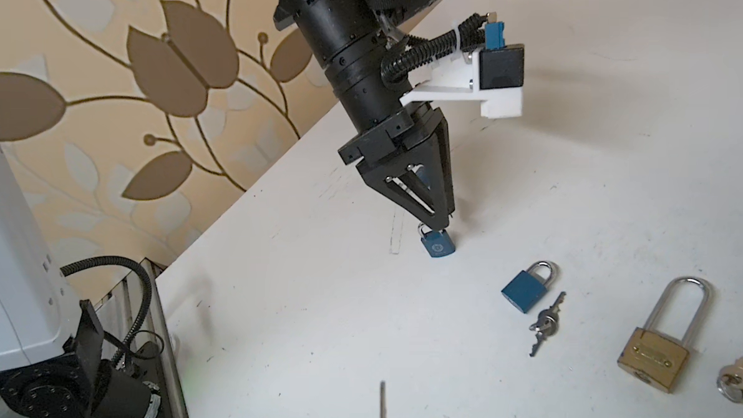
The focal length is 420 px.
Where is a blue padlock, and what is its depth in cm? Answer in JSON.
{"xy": [525, 289], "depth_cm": 32.2}
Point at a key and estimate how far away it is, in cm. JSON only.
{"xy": [737, 375], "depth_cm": 23.3}
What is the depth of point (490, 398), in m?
0.294
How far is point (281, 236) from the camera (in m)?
0.547
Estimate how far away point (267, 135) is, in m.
0.743
